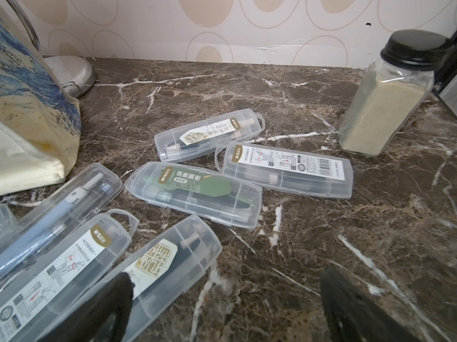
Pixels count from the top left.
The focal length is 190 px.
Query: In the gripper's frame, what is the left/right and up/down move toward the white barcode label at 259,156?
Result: Right by 34 mm; up by 10 mm
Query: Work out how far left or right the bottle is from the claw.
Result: Right by 142 mm
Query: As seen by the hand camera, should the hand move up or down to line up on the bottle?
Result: Up
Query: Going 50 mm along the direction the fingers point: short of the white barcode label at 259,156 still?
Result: Yes
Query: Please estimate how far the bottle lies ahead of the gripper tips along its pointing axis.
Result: Around 112 mm
